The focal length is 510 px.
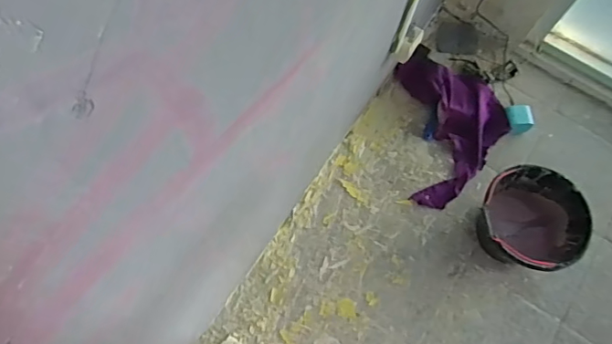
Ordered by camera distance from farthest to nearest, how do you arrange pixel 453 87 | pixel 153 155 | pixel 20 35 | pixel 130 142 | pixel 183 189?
pixel 453 87 → pixel 183 189 → pixel 153 155 → pixel 130 142 → pixel 20 35

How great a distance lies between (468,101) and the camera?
155.4 cm

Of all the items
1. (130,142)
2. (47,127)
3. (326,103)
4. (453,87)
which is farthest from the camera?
(453,87)

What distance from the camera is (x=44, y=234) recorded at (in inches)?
16.06

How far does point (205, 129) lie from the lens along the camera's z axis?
0.566m

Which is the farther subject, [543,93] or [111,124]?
[543,93]

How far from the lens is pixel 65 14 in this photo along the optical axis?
290 millimetres

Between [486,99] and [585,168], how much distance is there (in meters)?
0.342

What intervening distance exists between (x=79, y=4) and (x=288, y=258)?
121.6 cm

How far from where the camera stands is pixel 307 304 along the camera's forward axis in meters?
1.433

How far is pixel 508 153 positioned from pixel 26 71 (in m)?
1.518

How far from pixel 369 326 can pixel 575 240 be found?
1.927ft

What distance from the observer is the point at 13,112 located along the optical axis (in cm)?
30.1

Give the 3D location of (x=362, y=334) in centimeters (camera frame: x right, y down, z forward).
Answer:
(15.4, 44.6, 140.4)

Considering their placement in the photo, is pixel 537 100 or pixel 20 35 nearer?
pixel 20 35

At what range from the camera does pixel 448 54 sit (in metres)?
1.694

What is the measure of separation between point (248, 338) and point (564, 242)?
900 mm

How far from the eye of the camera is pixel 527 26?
1570 mm

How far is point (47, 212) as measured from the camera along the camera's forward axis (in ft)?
1.298

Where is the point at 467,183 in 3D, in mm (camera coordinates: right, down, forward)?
(485, 35, 1532)

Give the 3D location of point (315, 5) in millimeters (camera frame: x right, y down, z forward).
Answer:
(12, -212, 640)

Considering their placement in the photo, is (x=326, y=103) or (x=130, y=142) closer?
(x=130, y=142)

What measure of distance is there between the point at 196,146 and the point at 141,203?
0.089 m
